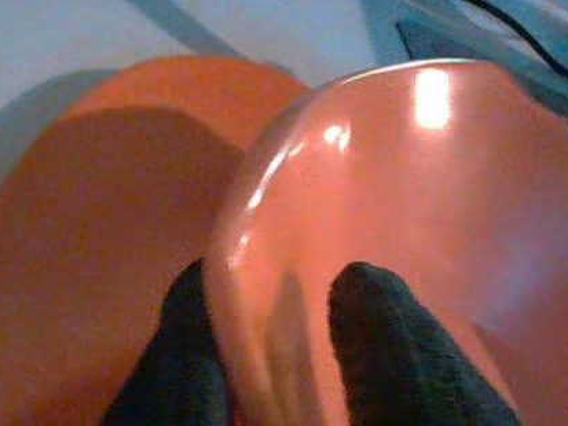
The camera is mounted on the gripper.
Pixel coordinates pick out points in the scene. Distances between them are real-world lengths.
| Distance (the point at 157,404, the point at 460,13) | 439mm. |
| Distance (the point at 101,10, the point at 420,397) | 215mm. |
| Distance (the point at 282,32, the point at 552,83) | 265mm. |
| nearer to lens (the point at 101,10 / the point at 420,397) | The point at 420,397. |
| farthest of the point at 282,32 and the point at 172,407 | The point at 282,32. |
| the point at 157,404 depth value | 60mm. |
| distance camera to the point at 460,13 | 438mm. |
